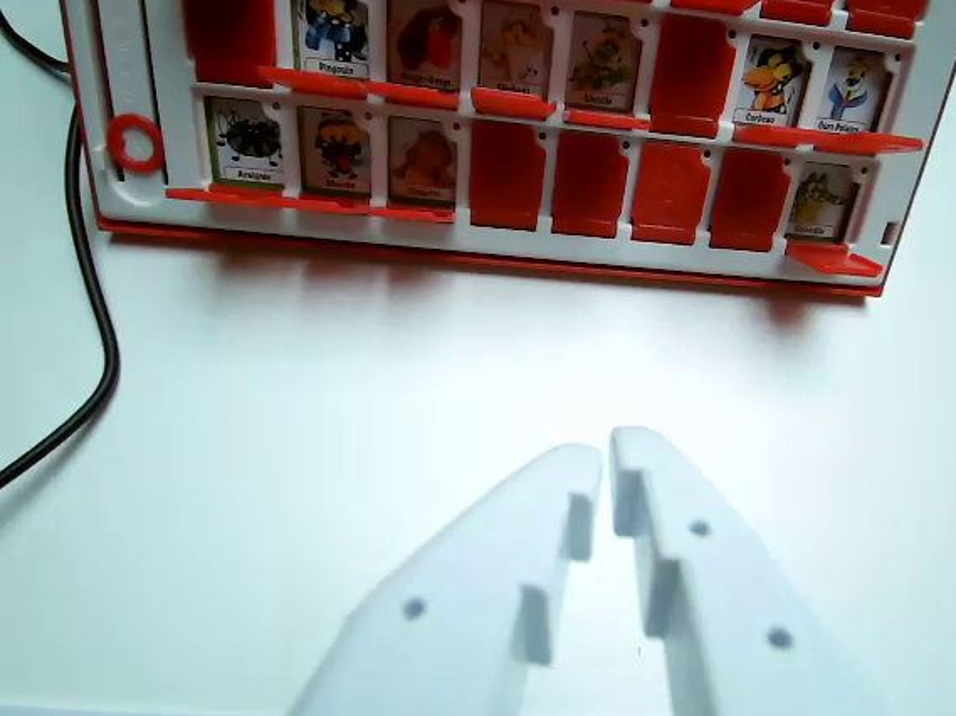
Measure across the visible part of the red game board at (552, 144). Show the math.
Actual span ~ 29.9 cm
Edge pixels: (89, 144), (928, 144)
Apparent span = 928 - 89 = 839 px
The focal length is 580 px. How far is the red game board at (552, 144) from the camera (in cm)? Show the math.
Depth = focal length * actual span / apparent span = 580 * 29.9 / 839 = 20.7 cm
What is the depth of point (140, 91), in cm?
19.9
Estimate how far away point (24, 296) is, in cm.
20.9
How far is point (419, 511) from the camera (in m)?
0.20
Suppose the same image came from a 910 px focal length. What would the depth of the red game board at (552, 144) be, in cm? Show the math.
Depth = focal length * actual span / apparent span = 910 * 29.9 / 839 = 32.4 cm
